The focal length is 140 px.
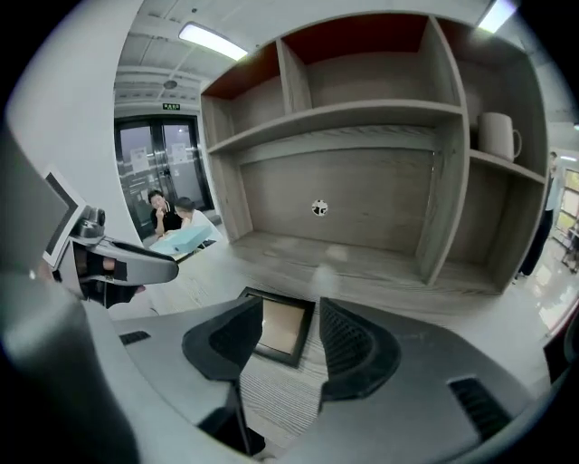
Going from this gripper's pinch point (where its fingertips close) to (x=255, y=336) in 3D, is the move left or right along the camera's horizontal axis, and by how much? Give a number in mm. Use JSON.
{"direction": "left", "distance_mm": 21}

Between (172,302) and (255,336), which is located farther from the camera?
(172,302)

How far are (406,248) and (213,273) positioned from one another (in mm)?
553

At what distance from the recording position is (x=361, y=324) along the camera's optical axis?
0.224 feet

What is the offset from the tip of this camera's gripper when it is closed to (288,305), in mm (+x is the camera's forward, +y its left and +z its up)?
(129, -1, -86)

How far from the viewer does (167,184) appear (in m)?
2.249

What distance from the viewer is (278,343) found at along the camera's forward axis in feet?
0.567

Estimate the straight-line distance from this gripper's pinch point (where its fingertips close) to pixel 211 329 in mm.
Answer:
63

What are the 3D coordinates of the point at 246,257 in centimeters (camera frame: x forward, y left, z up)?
(40.5, 13.8, -8.2)

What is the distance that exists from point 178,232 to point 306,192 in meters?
0.835

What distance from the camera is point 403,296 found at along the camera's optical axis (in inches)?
8.28

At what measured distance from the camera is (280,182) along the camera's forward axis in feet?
1.446

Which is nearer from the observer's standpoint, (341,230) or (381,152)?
(381,152)

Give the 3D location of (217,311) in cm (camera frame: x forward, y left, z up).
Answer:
(7.0, 4.5, -4.8)

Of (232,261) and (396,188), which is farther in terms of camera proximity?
(232,261)

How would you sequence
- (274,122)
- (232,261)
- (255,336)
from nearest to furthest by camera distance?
(255,336) → (274,122) → (232,261)

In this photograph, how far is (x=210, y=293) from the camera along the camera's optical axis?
0.915ft

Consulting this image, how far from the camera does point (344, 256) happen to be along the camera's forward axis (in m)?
0.363

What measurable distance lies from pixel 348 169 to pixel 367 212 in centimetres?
12.9

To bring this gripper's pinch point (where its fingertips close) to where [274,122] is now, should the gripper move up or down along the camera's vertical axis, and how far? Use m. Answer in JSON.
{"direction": "up", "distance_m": 0.273}

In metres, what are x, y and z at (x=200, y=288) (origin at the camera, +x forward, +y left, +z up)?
(0.292, 0.229, -0.145)

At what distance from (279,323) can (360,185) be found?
1.197ft

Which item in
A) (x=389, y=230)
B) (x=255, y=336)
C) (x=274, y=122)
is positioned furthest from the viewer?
(x=389, y=230)

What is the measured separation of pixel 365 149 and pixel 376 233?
0.743ft

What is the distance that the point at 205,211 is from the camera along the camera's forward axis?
3.101 m

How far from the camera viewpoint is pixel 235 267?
0.364 m

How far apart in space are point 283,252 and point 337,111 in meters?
0.370
